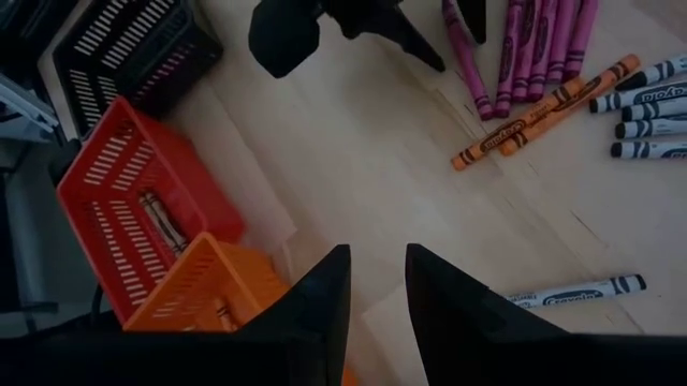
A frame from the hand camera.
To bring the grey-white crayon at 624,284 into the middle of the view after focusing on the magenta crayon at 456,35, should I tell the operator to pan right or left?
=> Right
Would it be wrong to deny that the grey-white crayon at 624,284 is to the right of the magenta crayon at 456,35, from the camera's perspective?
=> Yes
